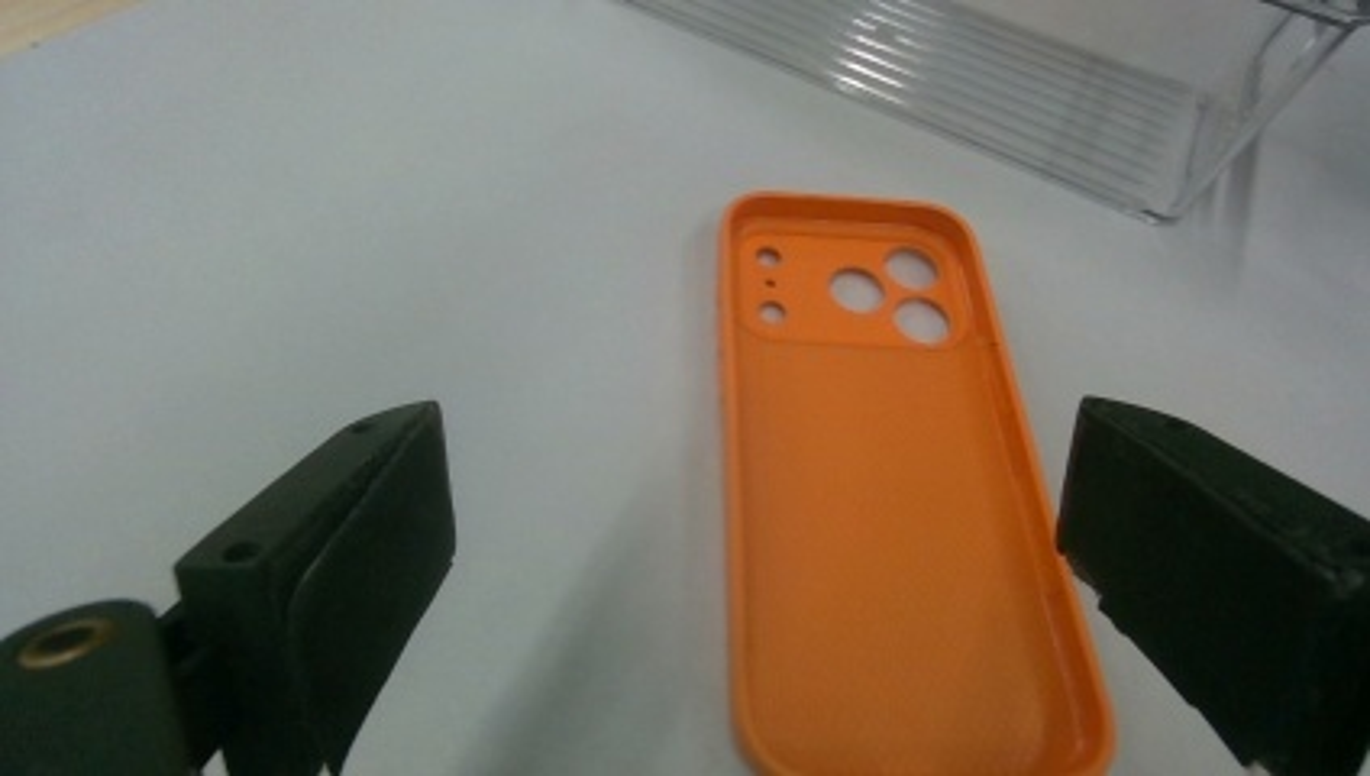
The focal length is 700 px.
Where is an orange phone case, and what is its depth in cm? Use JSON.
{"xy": [916, 670], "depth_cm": 14.8}
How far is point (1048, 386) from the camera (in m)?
0.195
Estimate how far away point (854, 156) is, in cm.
24.3
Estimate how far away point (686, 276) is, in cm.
20.5
